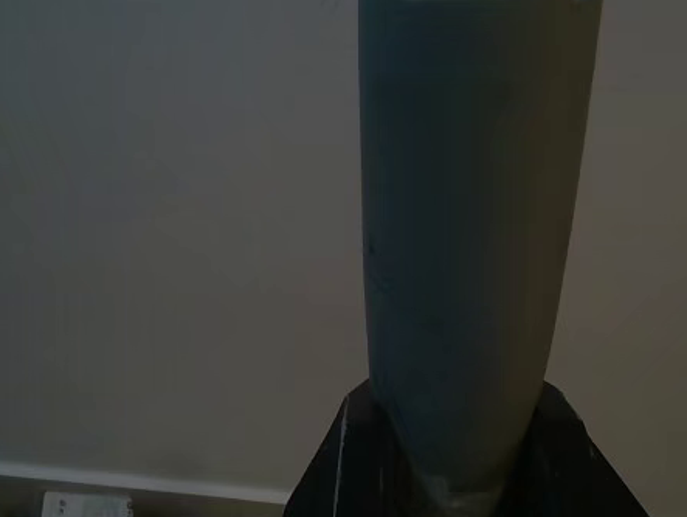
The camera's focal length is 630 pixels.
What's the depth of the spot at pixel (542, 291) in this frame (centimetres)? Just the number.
6.7

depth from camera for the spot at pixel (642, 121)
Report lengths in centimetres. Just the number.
42.6

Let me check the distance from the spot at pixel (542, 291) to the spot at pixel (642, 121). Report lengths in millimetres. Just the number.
417

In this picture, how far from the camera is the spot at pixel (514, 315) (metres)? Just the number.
0.066

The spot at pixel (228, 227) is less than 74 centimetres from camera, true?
Yes.

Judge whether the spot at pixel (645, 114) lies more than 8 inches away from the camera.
Yes.

